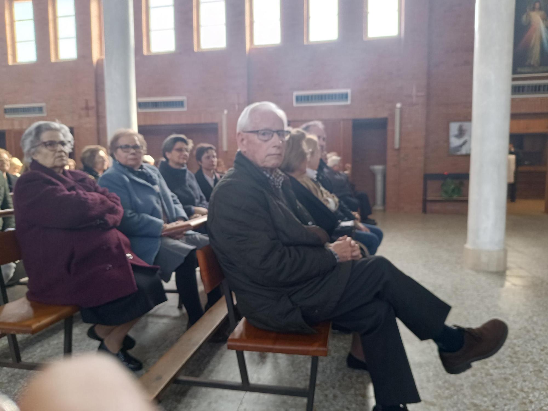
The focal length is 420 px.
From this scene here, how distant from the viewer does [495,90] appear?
399 cm

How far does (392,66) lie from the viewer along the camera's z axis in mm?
9422

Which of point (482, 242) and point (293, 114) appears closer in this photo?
point (482, 242)

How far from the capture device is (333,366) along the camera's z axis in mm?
2258

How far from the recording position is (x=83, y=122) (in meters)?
10.9

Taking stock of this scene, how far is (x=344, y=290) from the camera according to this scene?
5.70ft

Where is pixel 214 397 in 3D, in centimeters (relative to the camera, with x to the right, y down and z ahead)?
(-27, 89, 196)

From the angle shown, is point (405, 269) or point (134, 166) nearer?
point (134, 166)

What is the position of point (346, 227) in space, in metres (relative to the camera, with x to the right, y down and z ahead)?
(0.47, 0.14, 2.76)

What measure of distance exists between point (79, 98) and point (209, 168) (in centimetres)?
823

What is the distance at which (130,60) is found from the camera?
4371 millimetres

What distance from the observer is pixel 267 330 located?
1.76m

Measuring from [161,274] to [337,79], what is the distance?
8.16 meters

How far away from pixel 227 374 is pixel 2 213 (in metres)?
1.79

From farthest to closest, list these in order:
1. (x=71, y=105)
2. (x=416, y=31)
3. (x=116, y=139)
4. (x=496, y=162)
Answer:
1. (x=71, y=105)
2. (x=416, y=31)
3. (x=496, y=162)
4. (x=116, y=139)

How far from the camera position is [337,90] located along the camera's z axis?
971cm

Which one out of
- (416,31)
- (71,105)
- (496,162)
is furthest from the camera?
(71,105)

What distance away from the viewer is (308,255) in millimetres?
1733

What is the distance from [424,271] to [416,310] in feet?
8.56

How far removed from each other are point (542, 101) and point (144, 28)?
9.30m

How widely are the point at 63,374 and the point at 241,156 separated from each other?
5.35ft

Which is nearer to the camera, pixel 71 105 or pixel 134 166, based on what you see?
pixel 134 166

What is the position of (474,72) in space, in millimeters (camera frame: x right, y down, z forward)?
(1950, -1292, 4133)
